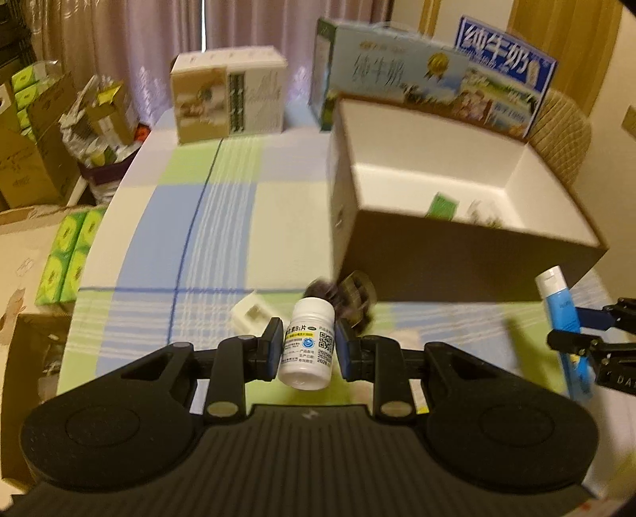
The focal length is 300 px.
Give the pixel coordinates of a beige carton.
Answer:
[229,100]

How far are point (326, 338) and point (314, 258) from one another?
0.633ft

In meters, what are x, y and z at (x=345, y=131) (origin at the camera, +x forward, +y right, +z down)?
(0.277, 0.034, -0.121)

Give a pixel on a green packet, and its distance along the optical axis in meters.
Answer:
[441, 206], 0.316 meters

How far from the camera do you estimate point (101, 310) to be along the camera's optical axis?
0.25 m

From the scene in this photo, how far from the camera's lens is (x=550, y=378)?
24.0cm

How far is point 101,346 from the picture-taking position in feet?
0.74

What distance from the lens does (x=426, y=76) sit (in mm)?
440

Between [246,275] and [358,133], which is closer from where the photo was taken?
[246,275]

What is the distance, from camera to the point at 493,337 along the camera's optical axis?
27.6cm

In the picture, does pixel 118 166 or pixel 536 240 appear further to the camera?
pixel 118 166

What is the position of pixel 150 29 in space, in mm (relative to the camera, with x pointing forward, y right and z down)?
(910, -731, -1016)

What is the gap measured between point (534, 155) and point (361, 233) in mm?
390

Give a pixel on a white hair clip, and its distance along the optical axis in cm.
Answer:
[251, 314], 24.8 cm

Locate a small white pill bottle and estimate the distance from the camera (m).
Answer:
(306, 344), 0.128 m

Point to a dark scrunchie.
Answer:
[350, 296]

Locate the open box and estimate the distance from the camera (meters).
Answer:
[457,263], 0.244 meters

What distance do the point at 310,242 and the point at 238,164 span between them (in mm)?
178

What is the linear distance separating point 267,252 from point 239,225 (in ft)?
0.17

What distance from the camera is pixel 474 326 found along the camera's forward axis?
284 mm

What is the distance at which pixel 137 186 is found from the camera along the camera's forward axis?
37.0 centimetres

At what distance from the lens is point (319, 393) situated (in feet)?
0.76

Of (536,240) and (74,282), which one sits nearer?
(536,240)
